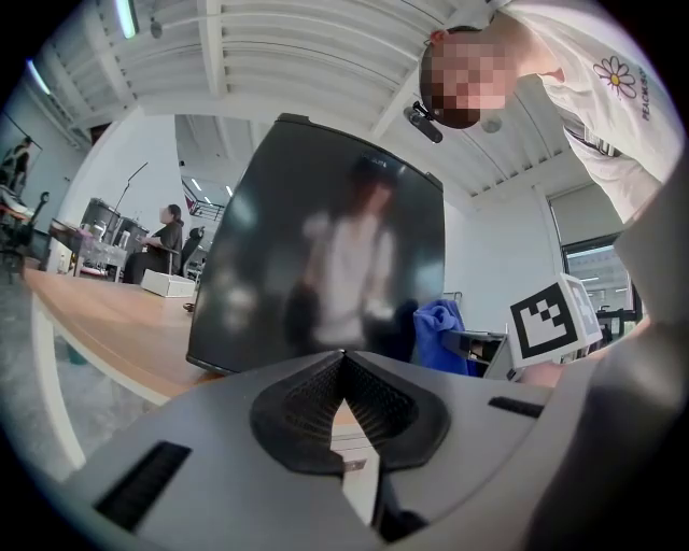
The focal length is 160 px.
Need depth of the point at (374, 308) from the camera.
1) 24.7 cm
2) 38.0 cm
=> 1) 24.7 cm
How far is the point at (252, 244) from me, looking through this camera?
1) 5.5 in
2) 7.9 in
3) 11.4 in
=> 2) 7.9 in
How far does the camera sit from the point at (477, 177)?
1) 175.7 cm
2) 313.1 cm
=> 1) 175.7 cm
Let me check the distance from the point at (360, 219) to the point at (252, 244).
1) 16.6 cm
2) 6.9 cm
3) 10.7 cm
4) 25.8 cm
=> 1) 16.6 cm
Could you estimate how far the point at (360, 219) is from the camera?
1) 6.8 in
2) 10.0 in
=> 2) 10.0 in
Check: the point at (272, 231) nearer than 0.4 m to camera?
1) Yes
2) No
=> 1) Yes
